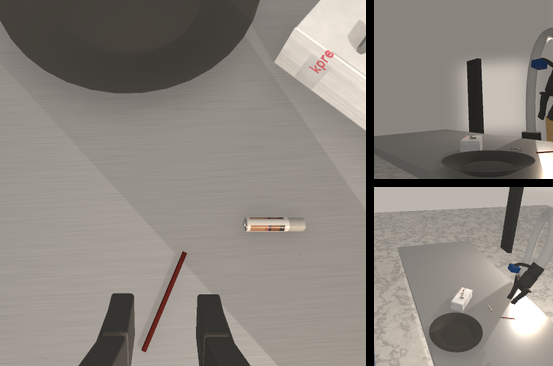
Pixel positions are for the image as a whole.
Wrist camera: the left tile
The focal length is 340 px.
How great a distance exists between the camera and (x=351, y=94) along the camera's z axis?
0.271 m

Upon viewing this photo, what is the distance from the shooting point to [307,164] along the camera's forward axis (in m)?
0.283

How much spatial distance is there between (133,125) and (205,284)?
0.138m

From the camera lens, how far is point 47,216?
0.257m

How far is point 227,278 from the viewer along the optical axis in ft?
0.845

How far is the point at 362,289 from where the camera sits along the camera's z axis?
264 mm

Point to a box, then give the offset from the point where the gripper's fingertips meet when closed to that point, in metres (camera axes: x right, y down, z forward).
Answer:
[350,71], offset (0.129, -0.138, 0.107)

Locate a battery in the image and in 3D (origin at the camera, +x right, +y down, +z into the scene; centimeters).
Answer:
(273, 224), at (6.8, 3.1, 25.9)

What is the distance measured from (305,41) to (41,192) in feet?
0.755

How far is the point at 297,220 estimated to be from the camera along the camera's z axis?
0.261 m

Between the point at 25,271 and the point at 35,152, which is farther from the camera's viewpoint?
the point at 35,152

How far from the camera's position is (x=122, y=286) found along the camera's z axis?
0.821 feet

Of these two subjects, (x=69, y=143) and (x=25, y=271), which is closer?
(x=25, y=271)

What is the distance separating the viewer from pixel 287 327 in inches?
9.97

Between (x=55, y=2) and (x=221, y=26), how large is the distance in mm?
146

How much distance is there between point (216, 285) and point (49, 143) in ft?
0.562

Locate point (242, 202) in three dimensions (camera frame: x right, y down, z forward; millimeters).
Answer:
(46, 15, 271)

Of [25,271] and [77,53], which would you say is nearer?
[25,271]

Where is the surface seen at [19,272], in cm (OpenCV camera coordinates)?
(-12.1, 6.6, 24.6)
